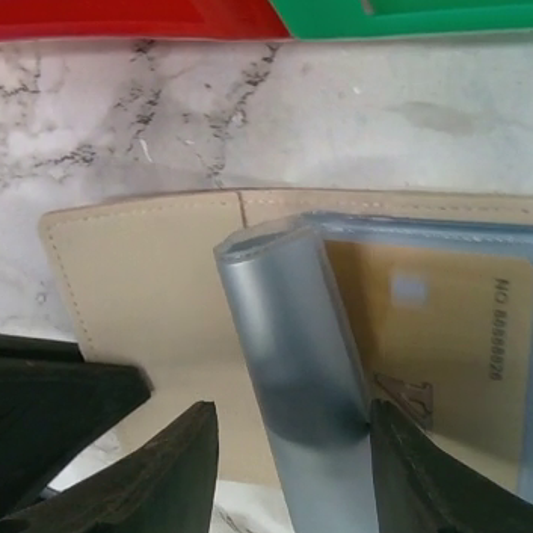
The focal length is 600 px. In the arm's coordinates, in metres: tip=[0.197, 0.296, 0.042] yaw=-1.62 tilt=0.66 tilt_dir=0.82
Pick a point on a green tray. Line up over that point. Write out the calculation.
Green tray: at (320, 3)
Going straight down, the gripper lands at: (292, 413)
Error right in the picture ≈ 0.017 m
Error up in the picture ≈ 0.089 m
Picture right, in the arm's axes = (cos(yaw), sin(yaw)) = (cos(-1.62), sin(-1.62)) = (-0.049, -0.999)
Picture up, in the arm's axes = (-sin(yaw), cos(yaw)) = (0.999, -0.049)
Move = error right * picture right + error up * picture up = 0.017 * (-0.049, -0.999) + 0.089 * (0.999, -0.049) = (0.088, -0.021) m
New position = tip + move = (0.197, 0.296) + (0.088, -0.021) = (0.285, 0.275) m
Length of the move = sqrt(0.088^2 + (-0.021)^2) = 0.090 m
Lined up already (within 0.02 m)? 0.090 >= 0.02, so no
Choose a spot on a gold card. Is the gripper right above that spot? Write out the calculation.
Gold card: at (441, 320)
Going straight down, the gripper lands at: (292, 413)
Error right in the picture ≈ 0.029 m
Error up in the picture ≈ 0.022 m
Picture right, in the arm's axes = (cos(yaw), sin(yaw)) = (cos(-1.62), sin(-1.62)) = (-0.049, -0.999)
Picture up, in the arm's axes = (-sin(yaw), cos(yaw)) = (0.999, -0.049)
Move = error right * picture right + error up * picture up = 0.029 * (-0.049, -0.999) + 0.022 * (0.999, -0.049) = (0.021, -0.030) m
New position = tip + move = (0.197, 0.296) + (0.021, -0.030) = (0.218, 0.266) m
Length of the move = sqrt(0.021^2 + (-0.030)^2) = 0.037 m
Lined up (within 0.02 m)? 0.037 >= 0.02, so no
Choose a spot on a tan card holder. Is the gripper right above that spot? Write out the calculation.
Tan card holder: at (133, 264)
Going straight down, the gripper lands at: (292, 413)
Error right in the picture ≈ -0.061 m
Error up in the picture ≈ 0.025 m
Picture right, in the arm's axes = (cos(yaw), sin(yaw)) = (cos(-1.62), sin(-1.62)) = (-0.049, -0.999)
Picture up, in the arm's axes = (-sin(yaw), cos(yaw)) = (0.999, -0.049)
Move = error right * picture right + error up * picture up = -0.061 * (-0.049, -0.999) + 0.025 * (0.999, -0.049) = (0.028, 0.060) m
New position = tip + move = (0.197, 0.296) + (0.028, 0.060) = (0.225, 0.356) m
Length of the move = sqrt(0.028^2 + 0.060^2) = 0.066 m
Lined up (within 0.02 m)? 0.066 >= 0.02, so no
